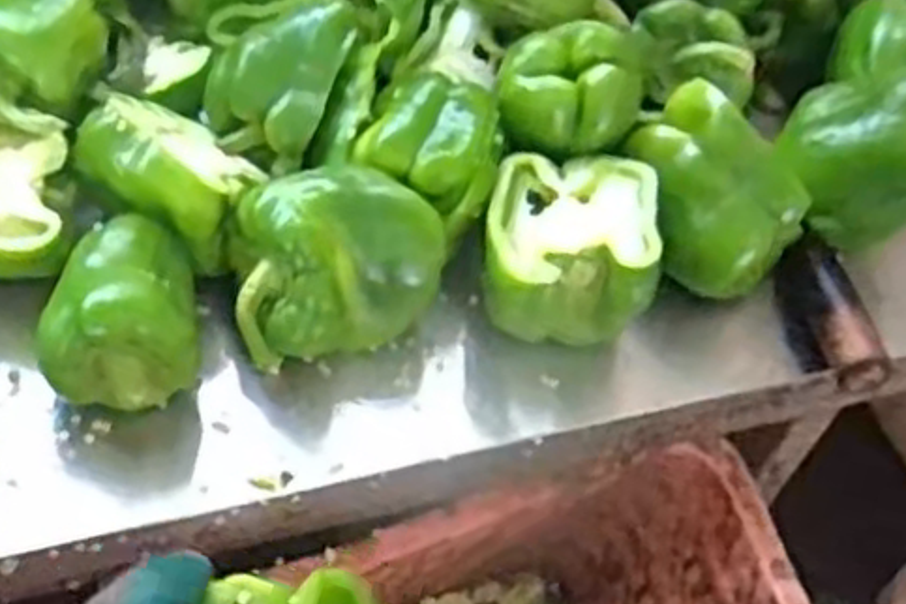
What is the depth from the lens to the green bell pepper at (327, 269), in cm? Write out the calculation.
Edge pixels: (232, 252), (449, 252)
Real size parallel to the image plane ~ 10.7 cm
Size in pixels = 449 - 232 = 217 px
Focal length ~ 1200 px
Depth = focal length * real size / size in pixels = 1200 * 10.7 / 217 = 59.2 cm
